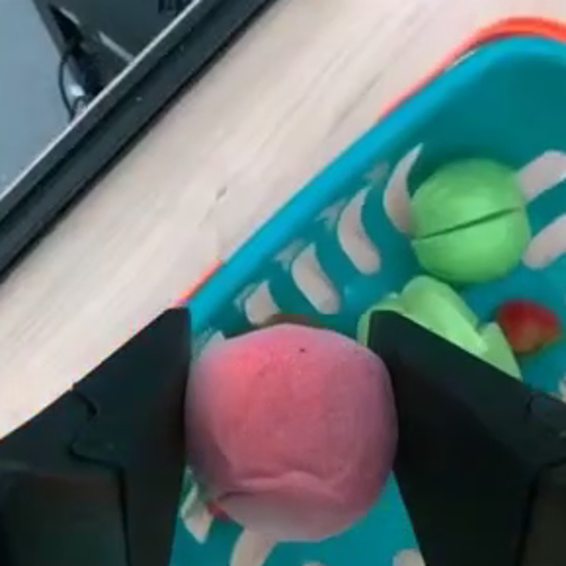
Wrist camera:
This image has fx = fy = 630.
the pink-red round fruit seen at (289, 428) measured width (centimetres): 3
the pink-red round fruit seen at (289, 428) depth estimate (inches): 3
